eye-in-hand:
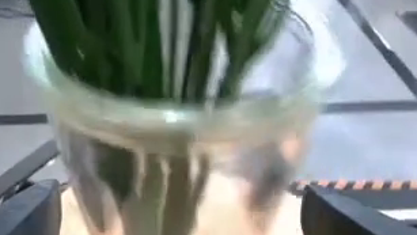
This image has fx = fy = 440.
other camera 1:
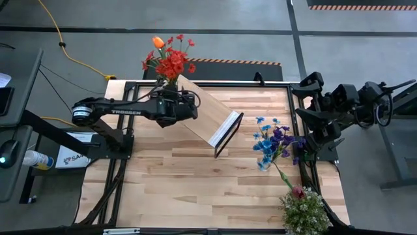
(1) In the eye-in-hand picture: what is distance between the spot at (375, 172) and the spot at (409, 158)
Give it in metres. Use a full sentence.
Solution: distance from the spot at (375, 172) to the spot at (409, 158) is roughly 0.18 metres
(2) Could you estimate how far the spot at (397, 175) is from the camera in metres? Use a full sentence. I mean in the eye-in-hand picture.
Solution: The spot at (397, 175) is at a depth of 1.77 metres.
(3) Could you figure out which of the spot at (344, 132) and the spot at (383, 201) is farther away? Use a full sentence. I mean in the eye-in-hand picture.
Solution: Between the spot at (383, 201) and the spot at (344, 132), the one that lies farther from the camera is the spot at (344, 132).
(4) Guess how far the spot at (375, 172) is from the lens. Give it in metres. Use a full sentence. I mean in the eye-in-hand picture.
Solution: From the lens, the spot at (375, 172) is about 1.78 metres away.
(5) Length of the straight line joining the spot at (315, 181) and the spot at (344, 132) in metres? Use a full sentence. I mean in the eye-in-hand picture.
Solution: Taking depth into account, the spot at (315, 181) and the spot at (344, 132) are 0.35 metres apart.
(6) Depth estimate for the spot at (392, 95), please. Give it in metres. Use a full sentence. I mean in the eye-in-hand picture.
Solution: Along the camera's viewing axis, the spot at (392, 95) is 2.19 metres out.
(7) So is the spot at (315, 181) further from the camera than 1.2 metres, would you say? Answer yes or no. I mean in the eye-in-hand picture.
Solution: Yes
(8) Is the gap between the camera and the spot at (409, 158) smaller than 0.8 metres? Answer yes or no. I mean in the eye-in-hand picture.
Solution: No
